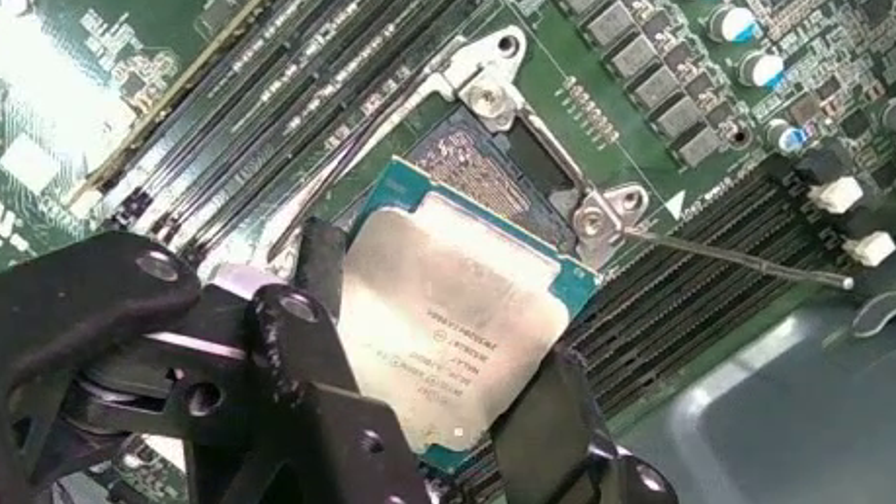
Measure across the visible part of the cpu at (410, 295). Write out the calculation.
True size: about 4.3 cm
Opposite edges: (346, 250), (529, 379)
Apparent size = sqrt((529 - 346)^2 + (379 - 250)^2) = 224 px
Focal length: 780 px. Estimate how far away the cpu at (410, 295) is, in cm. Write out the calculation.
Distance from the camera = focal length * true size / apparent size = 780 * 4.3 / 224 = 15.0 cm
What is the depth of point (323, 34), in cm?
19.7
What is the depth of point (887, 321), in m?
0.214
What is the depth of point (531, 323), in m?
0.142
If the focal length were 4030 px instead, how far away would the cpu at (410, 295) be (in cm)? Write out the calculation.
Distance from the camera = focal length * true size / apparent size = 4030 * 4.3 / 224 = 77.4 cm
